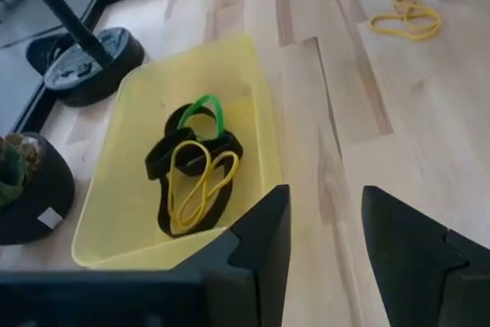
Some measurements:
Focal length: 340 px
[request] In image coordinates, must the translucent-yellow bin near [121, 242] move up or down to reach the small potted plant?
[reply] Up.
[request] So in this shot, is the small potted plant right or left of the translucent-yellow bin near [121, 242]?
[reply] Left.
